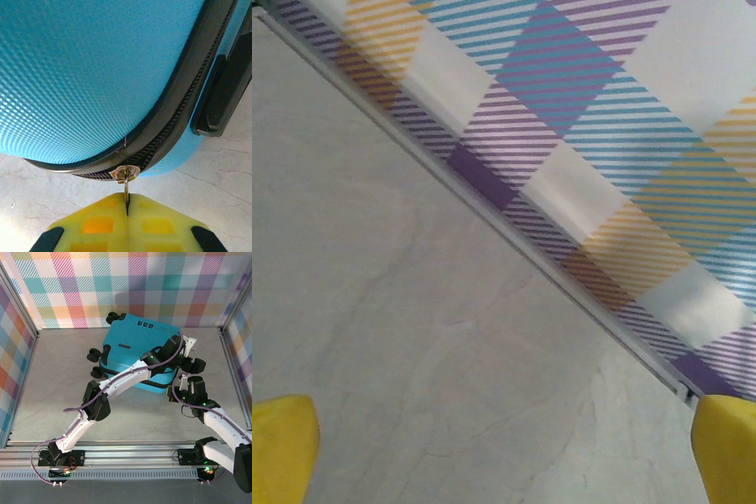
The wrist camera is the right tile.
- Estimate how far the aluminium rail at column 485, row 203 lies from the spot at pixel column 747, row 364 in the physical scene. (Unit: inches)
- 13.1 inches
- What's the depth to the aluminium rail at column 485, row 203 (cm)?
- 48.7 centimetres
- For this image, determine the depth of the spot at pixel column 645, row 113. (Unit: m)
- 0.377 metres
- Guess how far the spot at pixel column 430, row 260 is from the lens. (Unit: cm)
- 37.3 centimetres
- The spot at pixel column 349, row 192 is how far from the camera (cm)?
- 36.9 centimetres
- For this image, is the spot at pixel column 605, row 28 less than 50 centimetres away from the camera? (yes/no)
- yes
